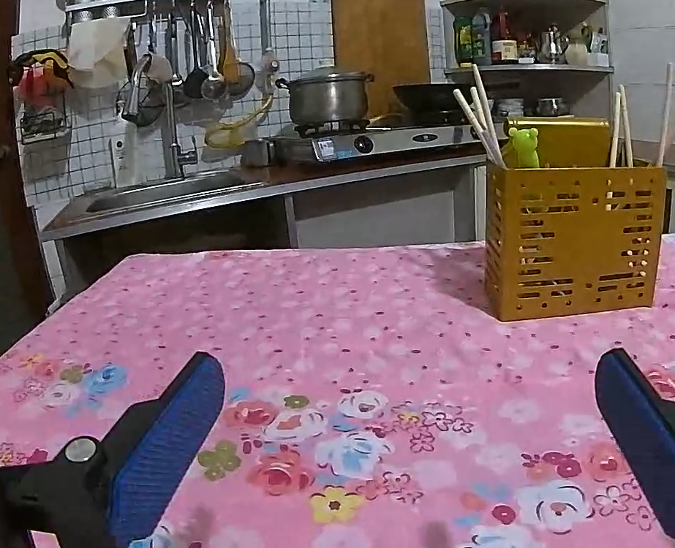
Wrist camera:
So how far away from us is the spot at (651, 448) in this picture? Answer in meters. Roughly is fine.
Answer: 0.07 meters.
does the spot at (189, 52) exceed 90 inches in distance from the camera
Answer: No.
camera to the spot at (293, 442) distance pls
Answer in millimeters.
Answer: About 251 millimeters.
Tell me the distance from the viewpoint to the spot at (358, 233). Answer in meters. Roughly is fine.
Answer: It's about 1.27 meters away.
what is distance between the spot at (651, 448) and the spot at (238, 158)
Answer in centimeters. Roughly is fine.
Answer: They're about 161 centimeters apart.
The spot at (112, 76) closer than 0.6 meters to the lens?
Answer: No.
